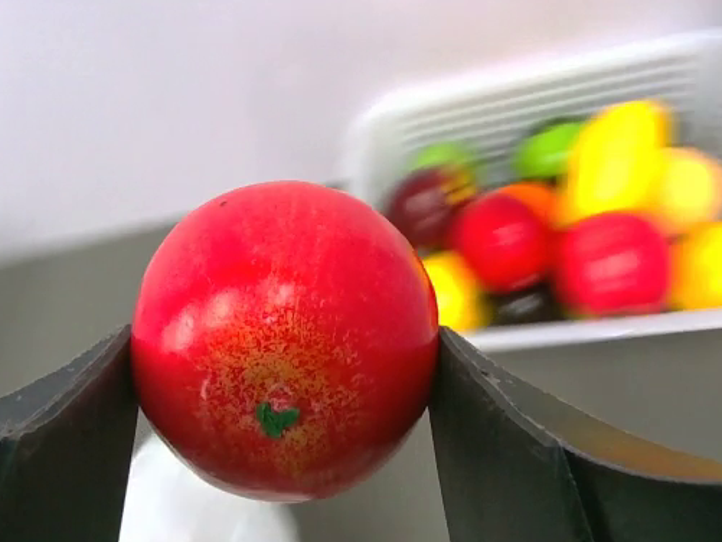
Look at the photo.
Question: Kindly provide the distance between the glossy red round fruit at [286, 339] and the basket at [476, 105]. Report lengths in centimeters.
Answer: 48.6 centimeters

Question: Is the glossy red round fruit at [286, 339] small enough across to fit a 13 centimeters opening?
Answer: Yes

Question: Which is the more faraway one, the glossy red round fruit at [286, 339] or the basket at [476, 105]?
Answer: The basket

